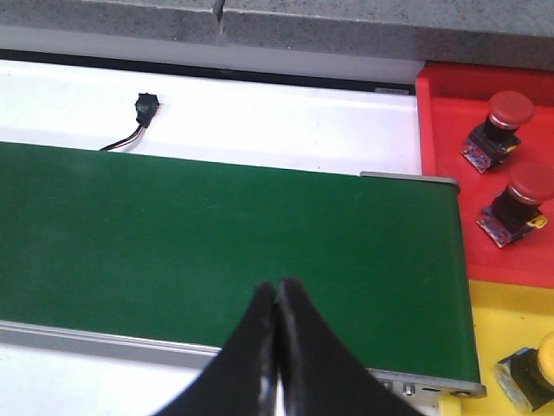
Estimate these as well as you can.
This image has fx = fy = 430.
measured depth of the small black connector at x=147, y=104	47.1 cm
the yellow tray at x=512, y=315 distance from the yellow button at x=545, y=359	9.0 cm
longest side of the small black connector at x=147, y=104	3.6 cm
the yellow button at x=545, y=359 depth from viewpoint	26.1 cm
